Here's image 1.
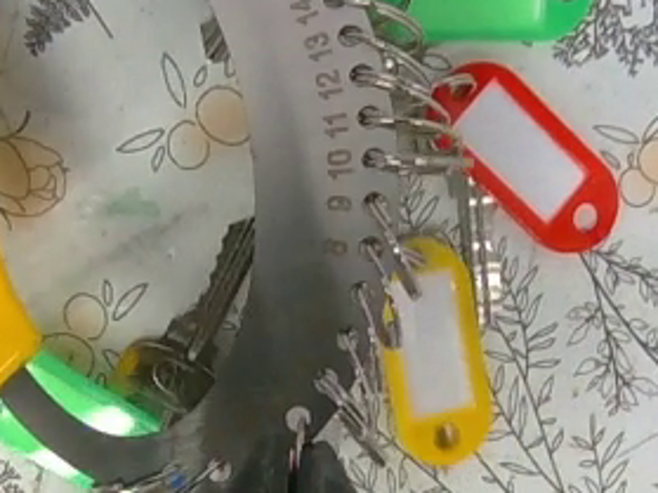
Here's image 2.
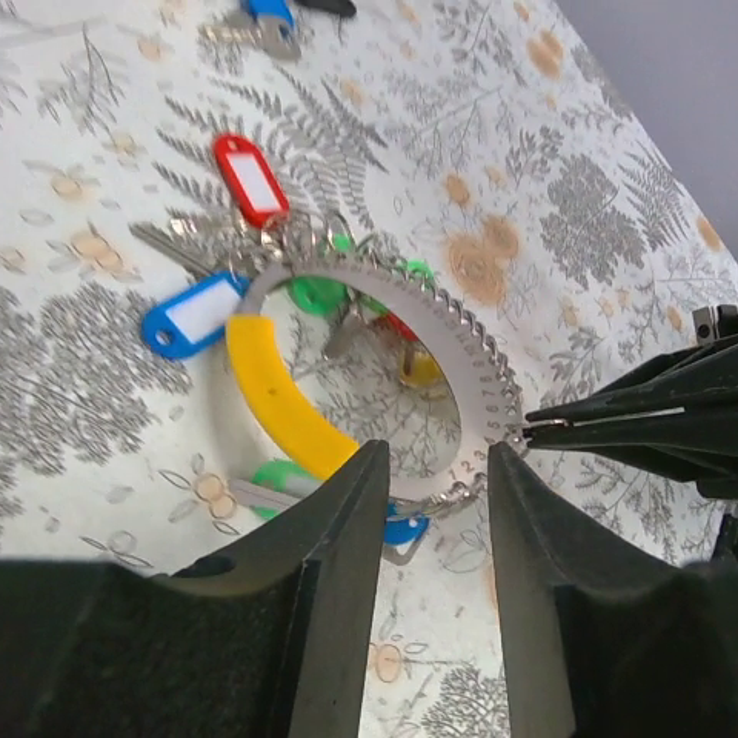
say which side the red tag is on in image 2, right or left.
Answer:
left
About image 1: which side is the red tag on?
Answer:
right
